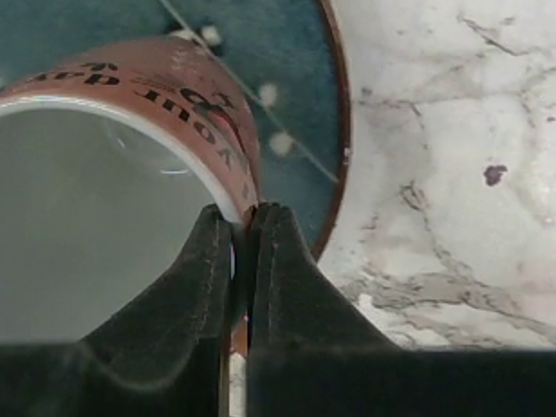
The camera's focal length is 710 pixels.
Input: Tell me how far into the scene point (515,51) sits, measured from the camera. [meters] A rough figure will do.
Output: 0.26 meters
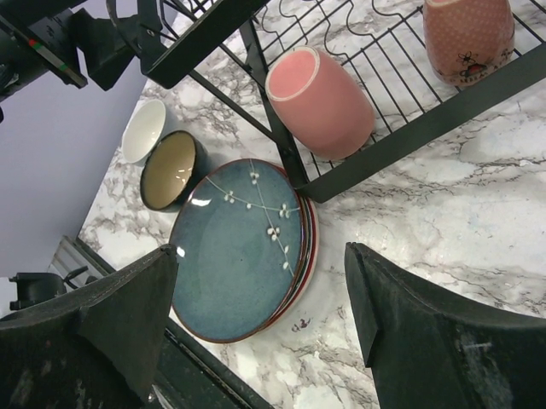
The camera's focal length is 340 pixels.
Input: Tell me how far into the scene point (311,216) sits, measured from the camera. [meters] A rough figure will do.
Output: 0.34 meters
